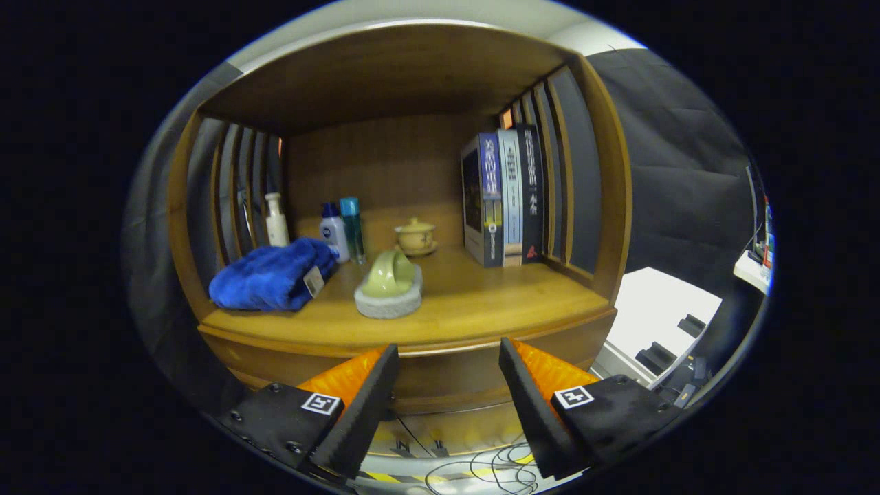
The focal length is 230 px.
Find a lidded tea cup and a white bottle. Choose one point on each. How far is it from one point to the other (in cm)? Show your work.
Lidded tea cup: at (415, 238), depth ≈ 42.8 cm
White bottle: at (276, 220), depth ≈ 35.9 cm
Gap in the image plane ≈ 29.5 cm
Depth gap = 42.8 - 35.9 = 6.9 cm
Distance = √(gap in the image plane² + depth gap²) = √(29.5² + 6.9²) = 30.3 cm
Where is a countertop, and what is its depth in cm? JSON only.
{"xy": [494, 302], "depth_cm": 24.3}
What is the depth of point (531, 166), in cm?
31.4
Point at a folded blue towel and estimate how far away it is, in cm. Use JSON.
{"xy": [271, 276], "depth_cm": 20.8}
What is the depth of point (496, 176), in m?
0.318
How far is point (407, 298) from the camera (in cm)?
22.7
